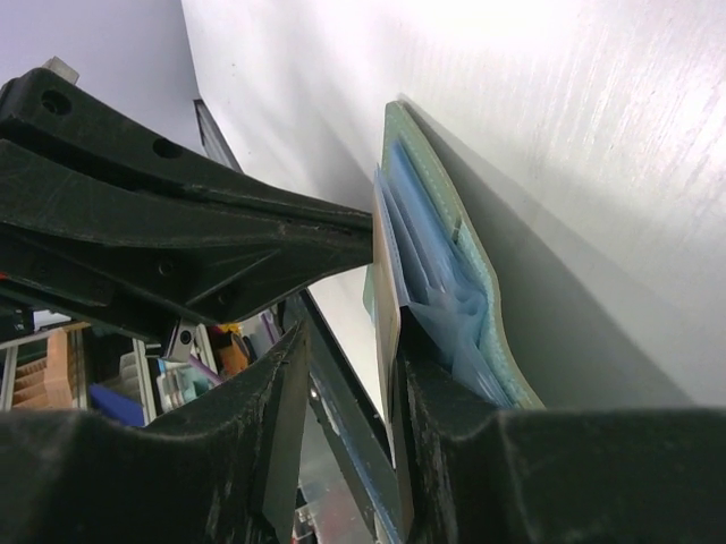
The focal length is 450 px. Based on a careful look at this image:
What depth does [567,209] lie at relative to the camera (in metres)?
0.092

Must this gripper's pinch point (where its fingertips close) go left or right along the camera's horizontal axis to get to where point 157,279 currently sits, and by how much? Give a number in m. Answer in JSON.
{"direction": "left", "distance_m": 0.071}

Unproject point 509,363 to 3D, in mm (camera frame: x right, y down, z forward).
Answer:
(32, 20, 98)

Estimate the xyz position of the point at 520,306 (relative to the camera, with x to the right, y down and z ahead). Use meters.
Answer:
(0.040, 0.008, 0.114)

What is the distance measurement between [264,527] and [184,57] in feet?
2.173

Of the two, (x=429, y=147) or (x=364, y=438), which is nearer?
(x=429, y=147)

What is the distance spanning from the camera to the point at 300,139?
24.4 cm

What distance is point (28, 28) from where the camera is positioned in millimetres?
512

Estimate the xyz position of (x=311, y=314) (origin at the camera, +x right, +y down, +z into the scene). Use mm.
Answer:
(-43, 31, 350)

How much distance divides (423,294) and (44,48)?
635 mm

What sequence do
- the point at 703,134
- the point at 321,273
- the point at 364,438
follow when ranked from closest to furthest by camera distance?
the point at 703,134, the point at 321,273, the point at 364,438

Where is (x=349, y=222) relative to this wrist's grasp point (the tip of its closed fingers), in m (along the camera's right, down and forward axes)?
(0.000, -0.038, 0.009)

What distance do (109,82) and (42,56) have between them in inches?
2.84

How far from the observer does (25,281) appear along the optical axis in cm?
13.4

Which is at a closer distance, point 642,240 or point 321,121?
point 642,240

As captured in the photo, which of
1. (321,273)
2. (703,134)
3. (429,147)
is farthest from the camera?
(321,273)

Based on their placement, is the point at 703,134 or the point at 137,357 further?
the point at 137,357

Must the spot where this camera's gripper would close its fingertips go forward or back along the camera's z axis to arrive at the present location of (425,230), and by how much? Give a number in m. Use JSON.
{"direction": "back", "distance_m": 0.028}

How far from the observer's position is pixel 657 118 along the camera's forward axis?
0.071m

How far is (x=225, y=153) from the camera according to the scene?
1.663 ft

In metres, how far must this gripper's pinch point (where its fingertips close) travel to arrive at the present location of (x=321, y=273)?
0.035

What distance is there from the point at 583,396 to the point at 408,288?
0.053 m

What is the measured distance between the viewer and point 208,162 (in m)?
0.153

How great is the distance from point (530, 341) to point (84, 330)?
3.047 metres

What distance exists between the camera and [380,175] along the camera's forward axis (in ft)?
0.469

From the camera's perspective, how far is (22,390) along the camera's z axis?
85.73 inches

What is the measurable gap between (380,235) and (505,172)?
0.147 ft
